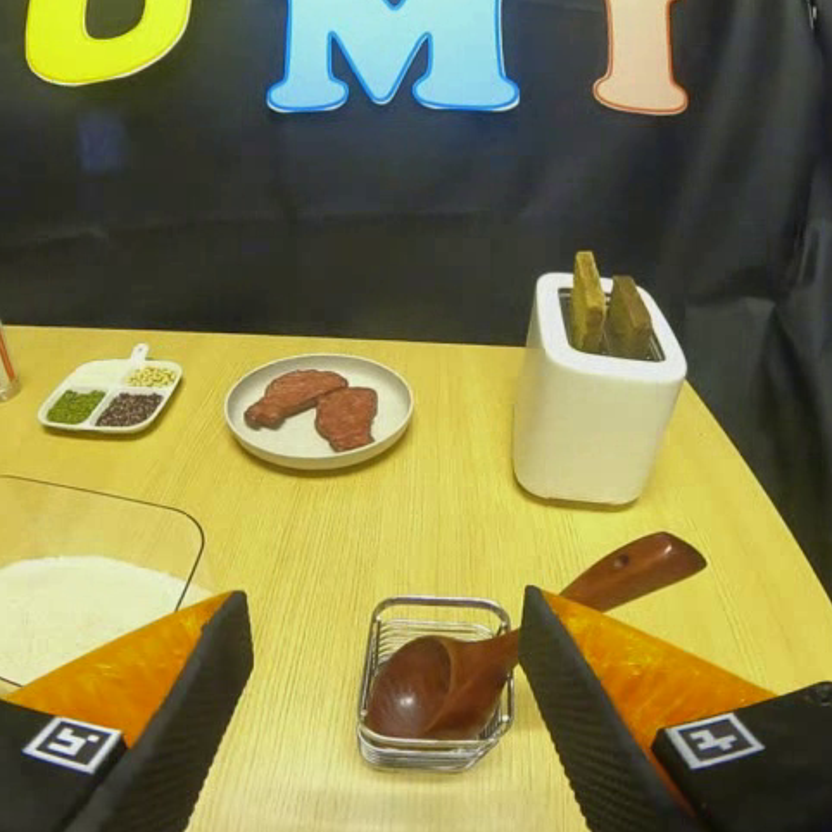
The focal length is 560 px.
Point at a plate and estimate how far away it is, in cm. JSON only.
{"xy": [394, 406], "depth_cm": 59.6}
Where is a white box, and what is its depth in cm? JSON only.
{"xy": [596, 423], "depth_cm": 41.8}
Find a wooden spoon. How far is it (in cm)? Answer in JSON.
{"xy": [449, 682], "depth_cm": 22.4}
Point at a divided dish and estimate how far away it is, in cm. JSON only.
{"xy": [113, 397], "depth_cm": 61.3}
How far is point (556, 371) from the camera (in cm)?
41.5
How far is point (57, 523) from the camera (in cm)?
42.9
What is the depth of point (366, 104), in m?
0.692
